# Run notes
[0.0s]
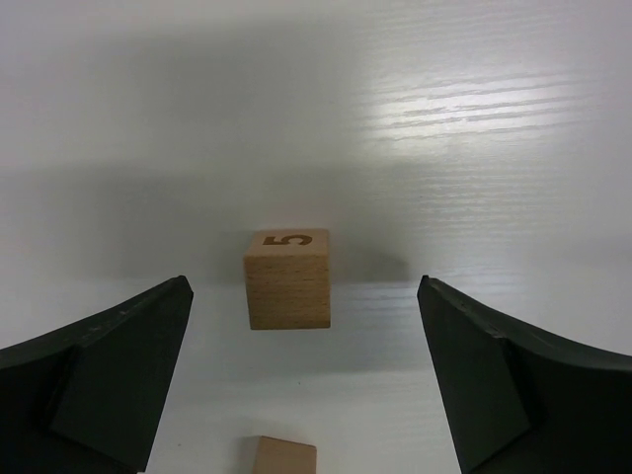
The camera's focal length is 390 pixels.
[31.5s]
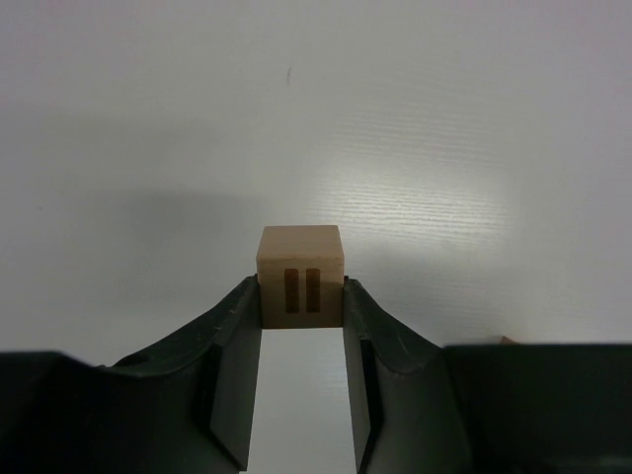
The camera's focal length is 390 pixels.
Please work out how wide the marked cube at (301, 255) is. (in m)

0.030

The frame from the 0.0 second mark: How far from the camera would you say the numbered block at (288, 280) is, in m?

0.136

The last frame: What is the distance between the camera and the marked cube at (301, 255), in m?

0.133

